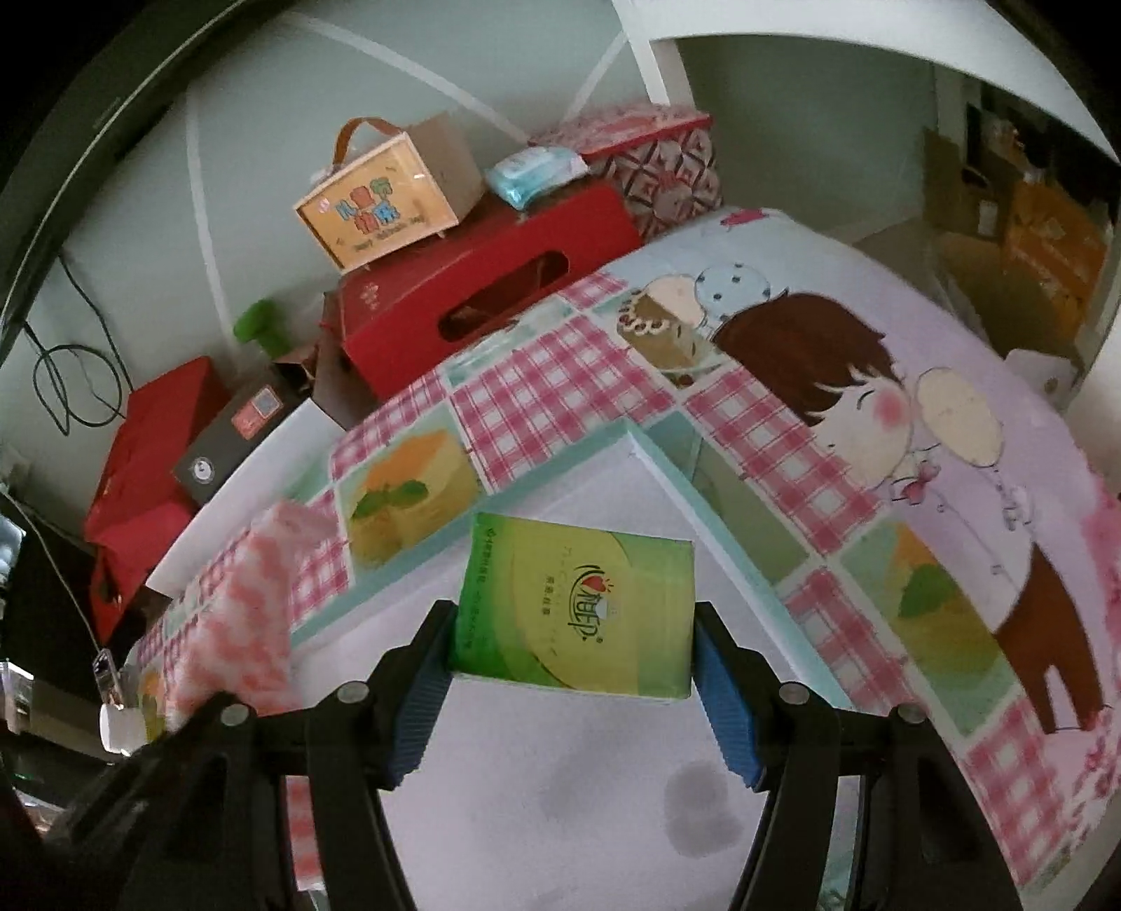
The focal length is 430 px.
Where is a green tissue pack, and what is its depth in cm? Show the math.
Position in the image: (572, 607)
Edge pixels: (460, 592), (691, 625)
Size in pixels = sqrt((691 - 460)**2 + (625 - 592)**2) = 233 px
Real size ~ 6.0 cm
Depth = focal length * real size / size in pixels = 430 * 6.0 / 233 = 11.1 cm
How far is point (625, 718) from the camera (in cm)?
17.0
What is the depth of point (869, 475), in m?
0.18
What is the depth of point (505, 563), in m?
0.11
